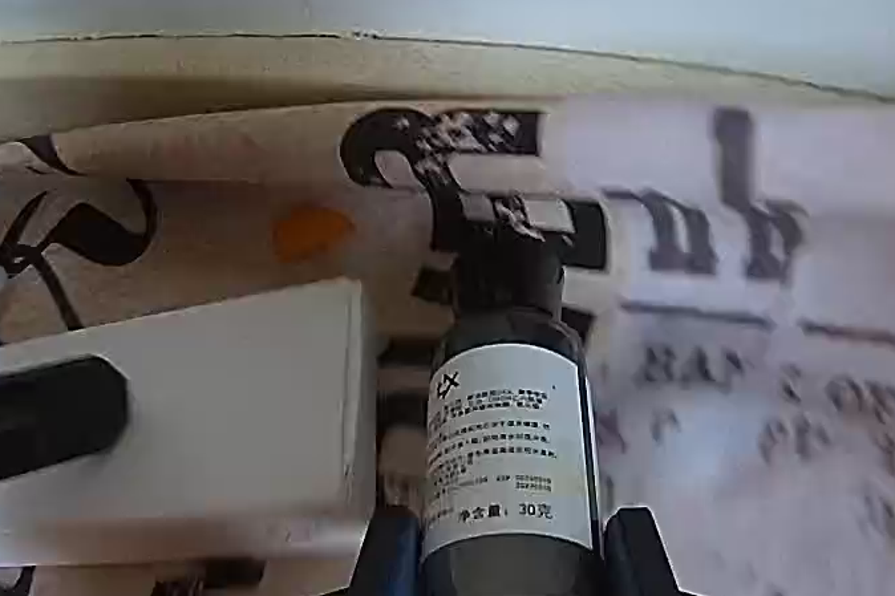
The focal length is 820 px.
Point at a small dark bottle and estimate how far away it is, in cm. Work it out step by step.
Location: (513, 471)
Edge pixels: (428, 453), (594, 453)
Size in pixels = 594 - 428 = 166 px
Physical size ~ 2.4 cm
Depth = focal length * physical size / size in pixels = 820 * 2.4 / 166 = 11.9 cm
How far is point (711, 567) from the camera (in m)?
0.141
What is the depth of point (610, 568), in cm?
10.4
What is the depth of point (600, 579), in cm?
10.5
